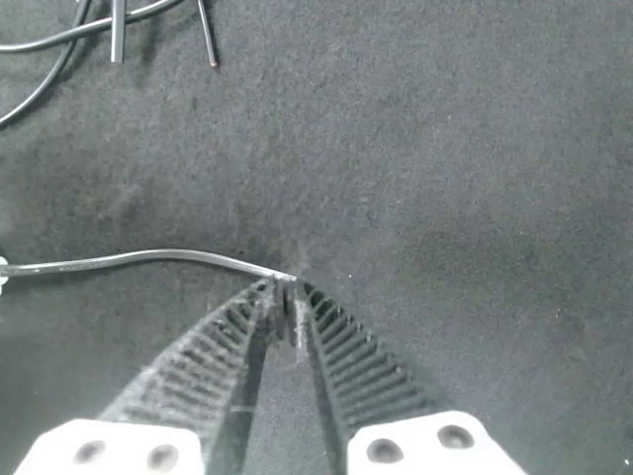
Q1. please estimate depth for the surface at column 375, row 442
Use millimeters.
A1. I'd say 77 mm.

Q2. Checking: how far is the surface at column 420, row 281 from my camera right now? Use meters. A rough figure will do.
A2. It's about 0.20 m away.

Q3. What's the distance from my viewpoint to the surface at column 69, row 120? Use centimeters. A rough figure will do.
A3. 20 cm or so.

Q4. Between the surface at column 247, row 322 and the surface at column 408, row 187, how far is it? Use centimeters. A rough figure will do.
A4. Roughly 11 cm in a straight line.

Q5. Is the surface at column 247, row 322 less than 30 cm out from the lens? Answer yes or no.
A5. yes

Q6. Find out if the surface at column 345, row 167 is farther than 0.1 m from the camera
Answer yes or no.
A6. yes

